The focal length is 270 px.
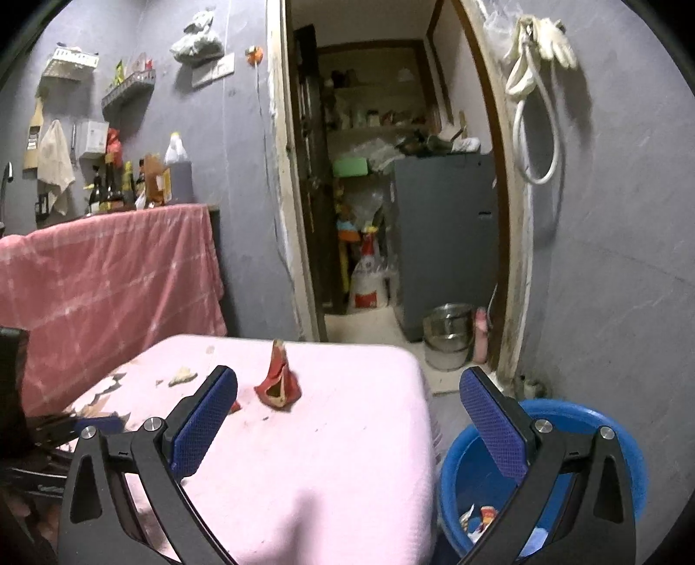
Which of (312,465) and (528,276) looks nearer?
(312,465)

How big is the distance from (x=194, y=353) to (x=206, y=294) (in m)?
0.34

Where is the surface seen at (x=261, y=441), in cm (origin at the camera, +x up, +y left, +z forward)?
(-13.6, 7.4, 20.3)

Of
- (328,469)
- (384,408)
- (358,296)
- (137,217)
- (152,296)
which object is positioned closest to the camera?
(328,469)

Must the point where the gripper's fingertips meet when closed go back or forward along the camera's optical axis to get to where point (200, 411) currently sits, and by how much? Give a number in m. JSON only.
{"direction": "back", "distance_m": 0.054}

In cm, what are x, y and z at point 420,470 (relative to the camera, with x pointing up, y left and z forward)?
(-13.5, -5.6, 16.0)

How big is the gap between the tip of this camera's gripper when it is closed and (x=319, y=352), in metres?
0.23

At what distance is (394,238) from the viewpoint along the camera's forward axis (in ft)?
4.20

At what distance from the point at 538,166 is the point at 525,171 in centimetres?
14.0

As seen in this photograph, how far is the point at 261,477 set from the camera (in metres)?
0.16

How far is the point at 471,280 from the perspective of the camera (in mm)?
1121

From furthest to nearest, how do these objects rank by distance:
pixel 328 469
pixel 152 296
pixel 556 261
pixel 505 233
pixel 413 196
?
1. pixel 413 196
2. pixel 505 233
3. pixel 556 261
4. pixel 152 296
5. pixel 328 469

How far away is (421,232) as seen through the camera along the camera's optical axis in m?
1.08

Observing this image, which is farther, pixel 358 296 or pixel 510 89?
pixel 358 296

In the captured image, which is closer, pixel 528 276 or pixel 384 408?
pixel 384 408

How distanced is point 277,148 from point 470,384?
790 mm

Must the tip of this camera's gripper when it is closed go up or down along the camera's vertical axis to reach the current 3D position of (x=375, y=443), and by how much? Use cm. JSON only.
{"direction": "down", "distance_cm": 9.0}

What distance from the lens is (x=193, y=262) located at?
2.009 feet

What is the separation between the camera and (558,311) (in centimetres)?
65.3

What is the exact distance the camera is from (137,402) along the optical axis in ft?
0.79

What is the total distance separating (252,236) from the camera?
0.77 m

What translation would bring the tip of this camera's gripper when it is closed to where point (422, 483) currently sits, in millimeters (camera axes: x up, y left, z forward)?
(-103, -55, 21)

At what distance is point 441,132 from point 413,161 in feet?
3.12

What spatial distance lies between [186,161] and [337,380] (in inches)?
27.75

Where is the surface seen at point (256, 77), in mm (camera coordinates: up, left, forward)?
(674, 281, 611)

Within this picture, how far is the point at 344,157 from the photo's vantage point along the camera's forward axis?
5.890 ft

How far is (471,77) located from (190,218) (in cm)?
151.9
